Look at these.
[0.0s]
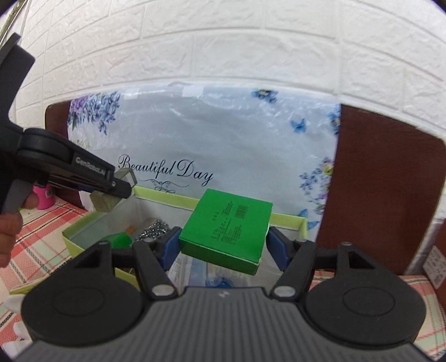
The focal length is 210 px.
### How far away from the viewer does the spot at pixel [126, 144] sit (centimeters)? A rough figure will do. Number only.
30

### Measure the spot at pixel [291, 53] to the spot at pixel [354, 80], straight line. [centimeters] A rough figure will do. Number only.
9

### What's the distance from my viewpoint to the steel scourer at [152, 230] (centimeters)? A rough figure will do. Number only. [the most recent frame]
23

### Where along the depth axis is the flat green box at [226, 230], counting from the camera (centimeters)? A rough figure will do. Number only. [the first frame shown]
14

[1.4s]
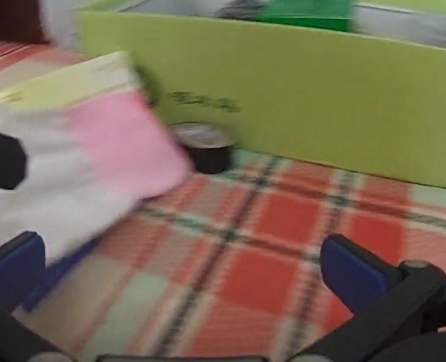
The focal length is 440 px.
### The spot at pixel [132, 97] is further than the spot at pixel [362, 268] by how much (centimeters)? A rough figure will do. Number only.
16

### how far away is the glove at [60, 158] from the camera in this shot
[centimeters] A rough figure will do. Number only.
23

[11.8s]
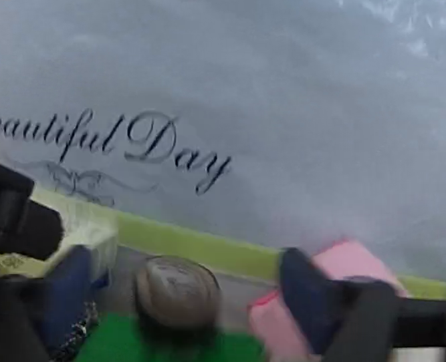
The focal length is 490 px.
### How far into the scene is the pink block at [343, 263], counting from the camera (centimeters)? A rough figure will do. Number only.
21

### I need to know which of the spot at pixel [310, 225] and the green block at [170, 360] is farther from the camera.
spot at pixel [310, 225]

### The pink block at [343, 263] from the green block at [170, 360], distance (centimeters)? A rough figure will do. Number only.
9

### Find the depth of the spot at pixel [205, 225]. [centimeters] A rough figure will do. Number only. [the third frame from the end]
14

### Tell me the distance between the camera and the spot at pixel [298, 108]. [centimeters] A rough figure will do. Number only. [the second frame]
26

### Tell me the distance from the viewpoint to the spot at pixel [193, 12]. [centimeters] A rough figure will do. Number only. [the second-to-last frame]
41

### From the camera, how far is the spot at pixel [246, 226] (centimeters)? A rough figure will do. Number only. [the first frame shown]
14

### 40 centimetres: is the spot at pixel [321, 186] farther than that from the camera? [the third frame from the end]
no

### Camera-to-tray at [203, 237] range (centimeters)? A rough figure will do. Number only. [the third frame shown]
24

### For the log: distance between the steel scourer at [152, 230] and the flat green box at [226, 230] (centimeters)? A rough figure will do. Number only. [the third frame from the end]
13

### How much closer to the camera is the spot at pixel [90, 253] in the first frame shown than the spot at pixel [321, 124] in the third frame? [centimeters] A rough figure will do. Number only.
14

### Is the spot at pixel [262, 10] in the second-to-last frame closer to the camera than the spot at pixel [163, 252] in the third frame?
no

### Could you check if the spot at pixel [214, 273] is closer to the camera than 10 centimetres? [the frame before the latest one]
no

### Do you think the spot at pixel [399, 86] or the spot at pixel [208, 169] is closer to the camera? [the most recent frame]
spot at pixel [399, 86]

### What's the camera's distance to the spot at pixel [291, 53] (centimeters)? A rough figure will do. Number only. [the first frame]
22

